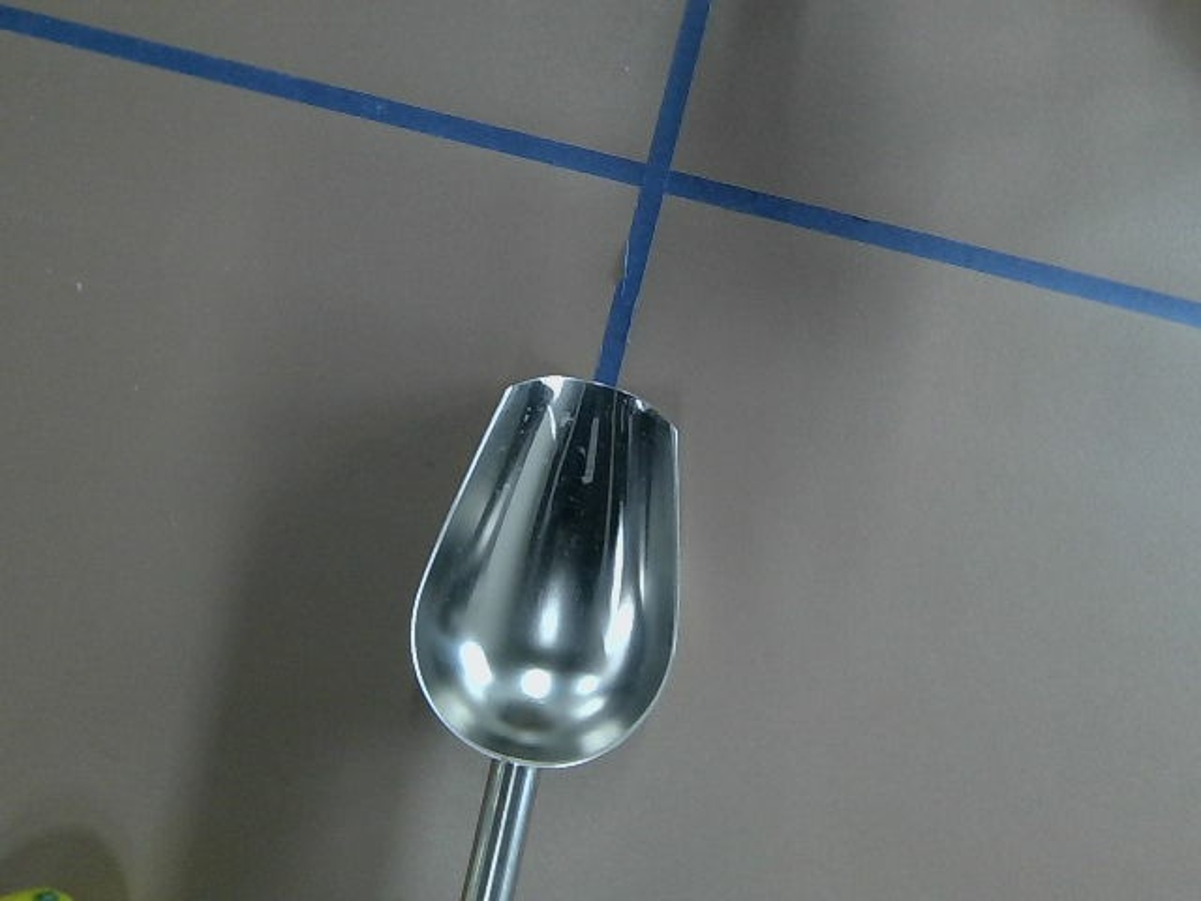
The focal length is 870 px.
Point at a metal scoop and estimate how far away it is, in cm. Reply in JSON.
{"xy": [548, 599], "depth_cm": 32.7}
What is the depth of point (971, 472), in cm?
36.5
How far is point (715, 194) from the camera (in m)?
0.364
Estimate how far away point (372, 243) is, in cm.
36.0
